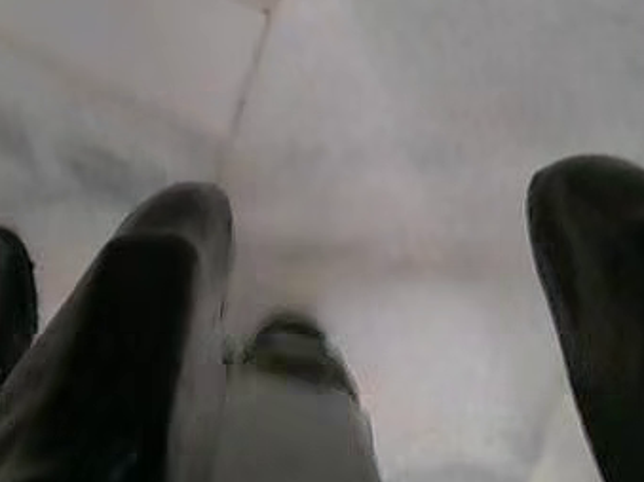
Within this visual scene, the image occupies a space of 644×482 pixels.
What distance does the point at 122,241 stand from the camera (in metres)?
0.08

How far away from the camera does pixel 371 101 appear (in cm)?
61.9

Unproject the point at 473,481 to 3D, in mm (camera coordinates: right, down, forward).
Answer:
(122, 194, 654)

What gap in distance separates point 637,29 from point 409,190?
223 millimetres

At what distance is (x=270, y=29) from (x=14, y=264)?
0.934 ft

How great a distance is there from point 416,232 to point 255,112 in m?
0.16

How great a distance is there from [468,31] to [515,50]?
0.04 metres

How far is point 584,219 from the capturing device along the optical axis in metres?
0.09

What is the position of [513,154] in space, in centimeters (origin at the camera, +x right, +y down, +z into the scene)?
(15.3, -7.0, 62.6)

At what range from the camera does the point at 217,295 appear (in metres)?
0.09

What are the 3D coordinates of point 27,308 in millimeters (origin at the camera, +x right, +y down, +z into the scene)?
(-241, 55, 614)

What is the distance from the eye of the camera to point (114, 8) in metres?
0.61

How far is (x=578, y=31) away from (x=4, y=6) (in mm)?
471

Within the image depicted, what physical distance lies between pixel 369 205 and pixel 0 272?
30.2cm

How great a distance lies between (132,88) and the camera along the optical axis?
614 millimetres

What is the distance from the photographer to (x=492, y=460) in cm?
65.2

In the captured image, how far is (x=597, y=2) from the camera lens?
61.6 centimetres

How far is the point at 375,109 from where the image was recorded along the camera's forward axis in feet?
2.03
